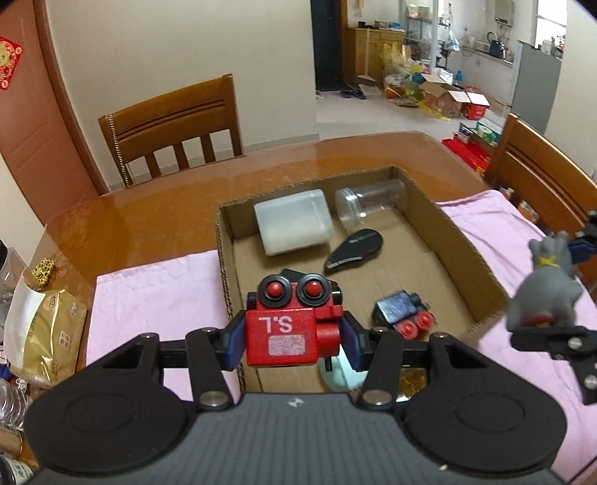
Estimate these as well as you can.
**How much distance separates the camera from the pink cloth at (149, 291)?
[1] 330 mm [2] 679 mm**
[1] 330 mm

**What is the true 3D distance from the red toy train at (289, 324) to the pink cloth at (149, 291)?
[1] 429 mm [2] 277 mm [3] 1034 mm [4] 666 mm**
[2] 277 mm

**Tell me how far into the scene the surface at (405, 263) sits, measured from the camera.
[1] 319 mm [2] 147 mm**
[1] 319 mm

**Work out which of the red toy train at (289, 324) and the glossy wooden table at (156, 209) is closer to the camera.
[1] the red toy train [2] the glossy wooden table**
[1] the red toy train

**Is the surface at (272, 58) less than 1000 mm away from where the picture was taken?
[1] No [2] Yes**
[1] No

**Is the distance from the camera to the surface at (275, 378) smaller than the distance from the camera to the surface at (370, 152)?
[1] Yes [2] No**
[1] Yes

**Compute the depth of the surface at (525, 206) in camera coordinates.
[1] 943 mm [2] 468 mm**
[2] 468 mm

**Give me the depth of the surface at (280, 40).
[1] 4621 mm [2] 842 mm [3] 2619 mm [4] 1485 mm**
[4] 1485 mm

